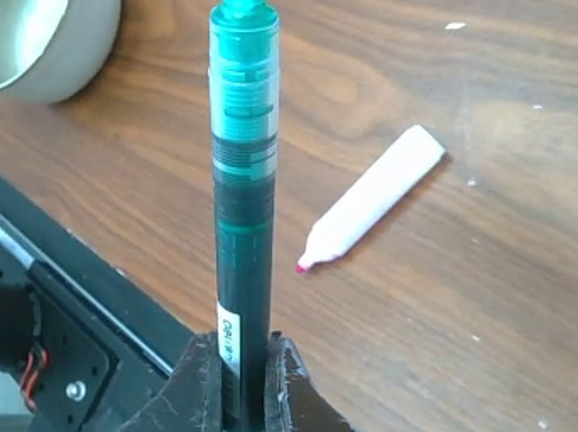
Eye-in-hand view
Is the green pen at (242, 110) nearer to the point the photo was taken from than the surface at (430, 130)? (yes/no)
Yes
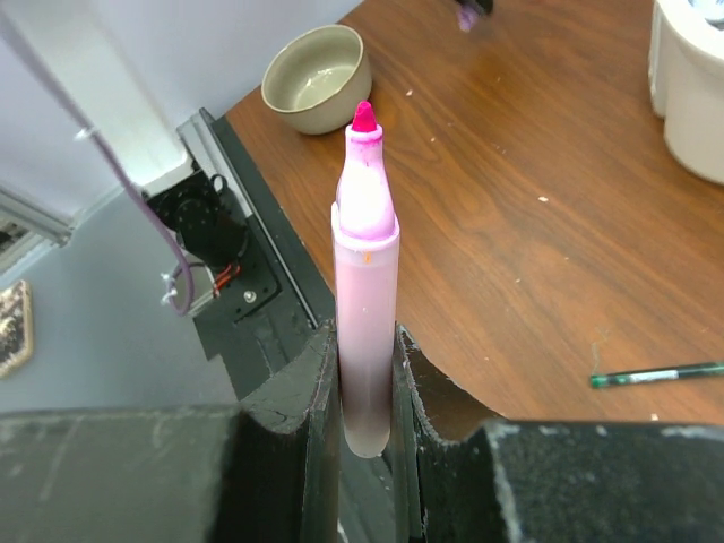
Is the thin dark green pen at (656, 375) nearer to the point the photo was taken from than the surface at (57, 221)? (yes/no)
Yes
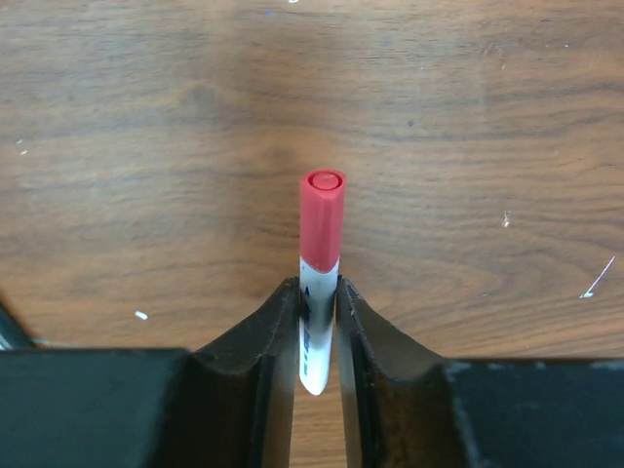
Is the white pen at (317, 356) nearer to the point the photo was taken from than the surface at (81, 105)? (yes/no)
No
